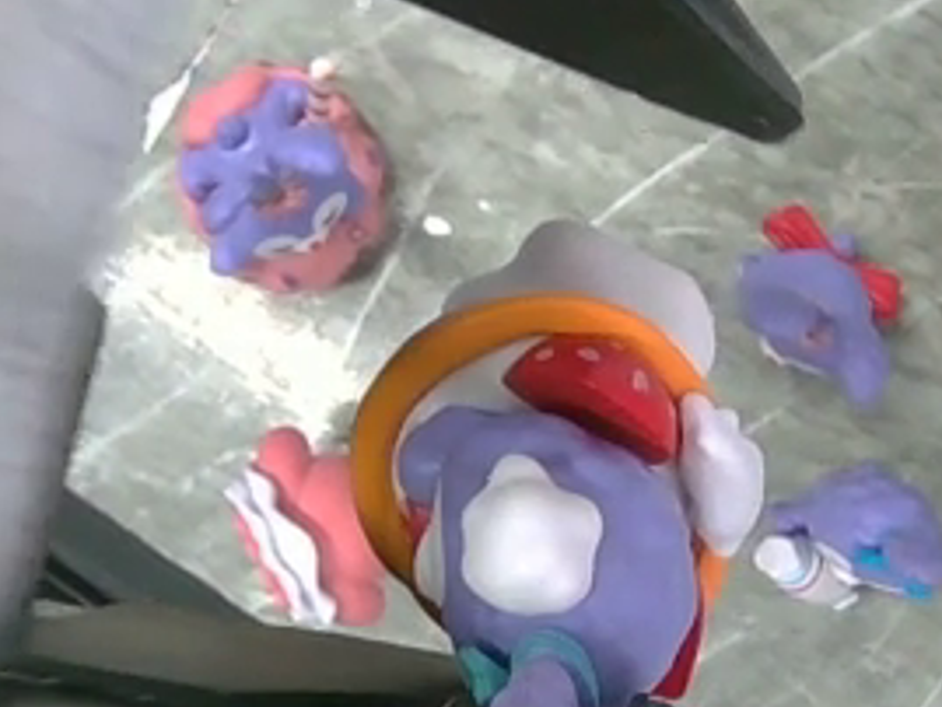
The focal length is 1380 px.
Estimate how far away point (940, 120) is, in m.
0.385
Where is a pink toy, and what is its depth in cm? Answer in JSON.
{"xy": [281, 169], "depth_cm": 33.6}
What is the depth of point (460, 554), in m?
0.140
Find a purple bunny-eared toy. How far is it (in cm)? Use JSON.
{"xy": [856, 533], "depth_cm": 35.9}
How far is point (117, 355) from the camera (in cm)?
41.9
